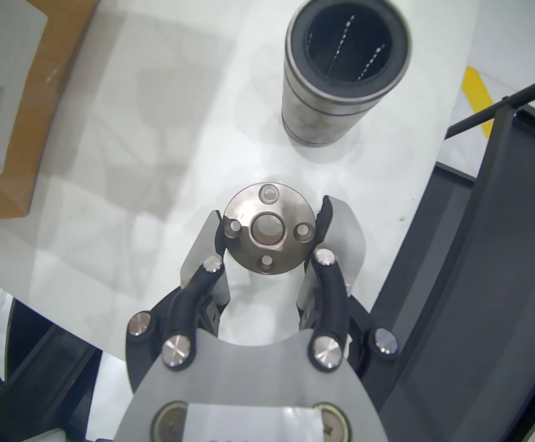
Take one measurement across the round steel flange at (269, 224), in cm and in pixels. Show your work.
Actual size ≈ 5.3 cm
Endpoints: (269, 182), (269, 274)
Size in pixels = 274 − 182 = 92 px
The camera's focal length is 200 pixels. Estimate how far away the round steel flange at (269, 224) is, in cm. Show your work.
Depth = focal length × actual size / size in pixels = 200 × 5.3 / 92 = 11.5 cm
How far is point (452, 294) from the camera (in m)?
0.33
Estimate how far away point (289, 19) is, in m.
0.14
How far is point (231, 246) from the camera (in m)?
0.12
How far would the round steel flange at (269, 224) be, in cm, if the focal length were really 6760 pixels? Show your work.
Depth = focal length × actual size / size in pixels = 6760 × 5.3 / 92 = 389.4 cm
